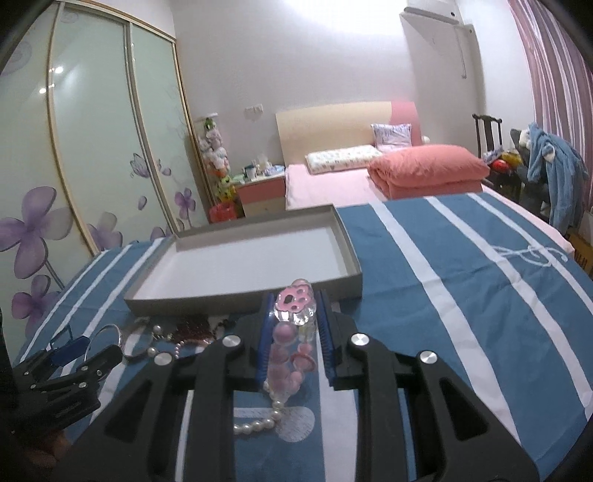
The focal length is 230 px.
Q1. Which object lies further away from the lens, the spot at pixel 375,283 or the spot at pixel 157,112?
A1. spot at pixel 157,112

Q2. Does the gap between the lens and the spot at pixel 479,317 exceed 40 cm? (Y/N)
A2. N

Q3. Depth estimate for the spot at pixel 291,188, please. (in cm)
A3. 163.5

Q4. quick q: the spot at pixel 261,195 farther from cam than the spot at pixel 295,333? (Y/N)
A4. Y

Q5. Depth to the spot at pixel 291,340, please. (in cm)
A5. 10.5

